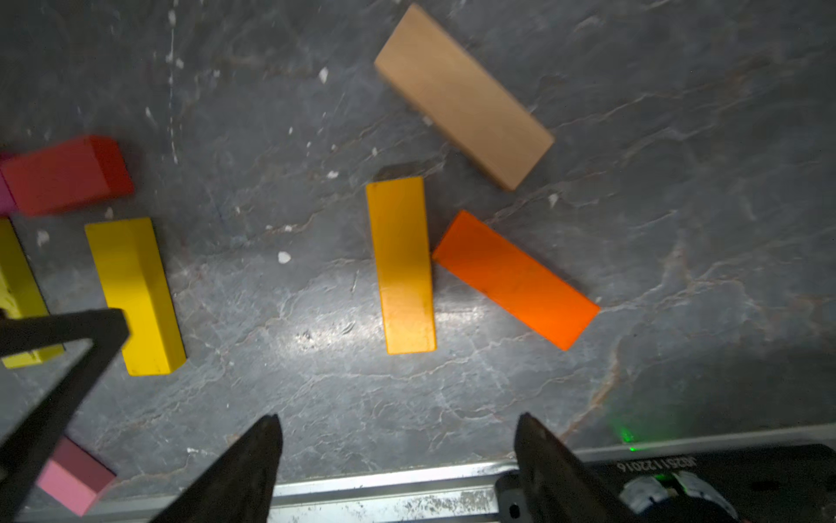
Distance, please: fingertips to the tan bar located at (462, 95). Round it. roughly 14 centimetres
How far do you have to raise or lower the gripper, in its own frame, to point straight at the orange bar located at (515, 278)? Round it. up 1 centimetre
Break down the path from the hand to the amber bar located at (403, 267) into its three gripper-frame parts. Round it. left 0 centimetres, up 1 centimetre, forward 8 centimetres
How far ahead of the fingertips is the orange bar located at (515, 278), measured along the gripper's pointing direction? Round it. roughly 8 centimetres
